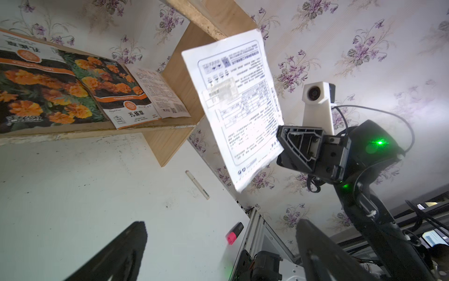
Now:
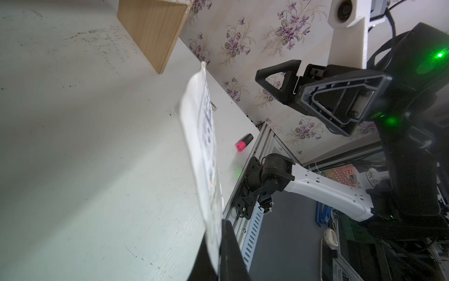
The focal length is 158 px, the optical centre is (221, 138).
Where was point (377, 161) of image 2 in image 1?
[365, 258]
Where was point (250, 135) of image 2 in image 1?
[240, 224]
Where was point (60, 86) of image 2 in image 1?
[77, 185]
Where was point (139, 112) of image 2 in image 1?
[139, 206]
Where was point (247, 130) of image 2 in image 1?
[237, 218]
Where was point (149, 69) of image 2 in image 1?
[154, 163]
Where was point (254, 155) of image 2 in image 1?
[244, 248]
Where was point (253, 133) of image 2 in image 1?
[243, 222]
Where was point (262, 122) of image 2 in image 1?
[252, 208]
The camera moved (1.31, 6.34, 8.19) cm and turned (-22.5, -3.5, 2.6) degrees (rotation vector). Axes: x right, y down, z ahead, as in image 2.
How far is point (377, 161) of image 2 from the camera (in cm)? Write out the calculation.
In image 1: (365, 258)
Lens distortion: small, but non-square pixels can throw off triangulation
Estimated depth: about 59.2 cm
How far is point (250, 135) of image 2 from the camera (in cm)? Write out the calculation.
In image 1: (240, 224)
Lens distortion: small, but non-square pixels can throw off triangulation
Estimated depth: about 61.2 cm
